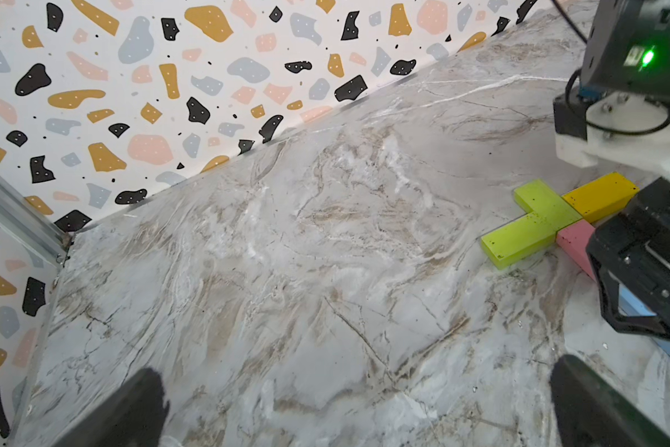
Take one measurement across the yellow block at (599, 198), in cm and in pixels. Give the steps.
Actual span ~ 6.0 cm
Opposite edges: (576, 210), (632, 183)
Span in the image = sqrt((632 - 576)**2 + (210 - 183)**2) = 62 px
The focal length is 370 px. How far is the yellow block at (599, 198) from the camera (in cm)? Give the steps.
Distance = focal length * actual span / span in the image = 370 * 6.0 / 62 = 35.8 cm
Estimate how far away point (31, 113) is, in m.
0.47
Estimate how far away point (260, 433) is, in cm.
30.0
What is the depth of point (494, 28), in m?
0.65
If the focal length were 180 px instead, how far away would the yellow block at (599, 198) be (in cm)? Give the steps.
Distance = focal length * actual span / span in the image = 180 * 6.0 / 62 = 17.4 cm
